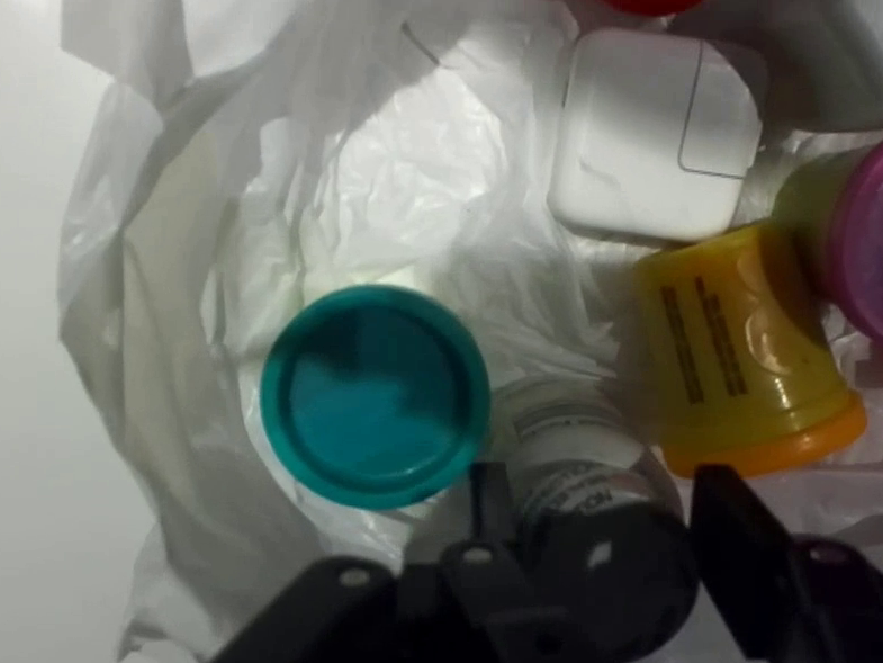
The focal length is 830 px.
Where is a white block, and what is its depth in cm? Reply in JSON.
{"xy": [652, 134], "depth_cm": 18.9}
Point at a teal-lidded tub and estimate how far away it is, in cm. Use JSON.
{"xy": [374, 395], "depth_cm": 18.5}
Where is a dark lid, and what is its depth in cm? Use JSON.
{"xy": [613, 588], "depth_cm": 15.6}
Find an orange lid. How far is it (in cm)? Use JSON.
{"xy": [782, 450], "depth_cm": 19.0}
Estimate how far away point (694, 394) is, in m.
0.200
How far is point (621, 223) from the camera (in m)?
0.196
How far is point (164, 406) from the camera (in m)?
0.192
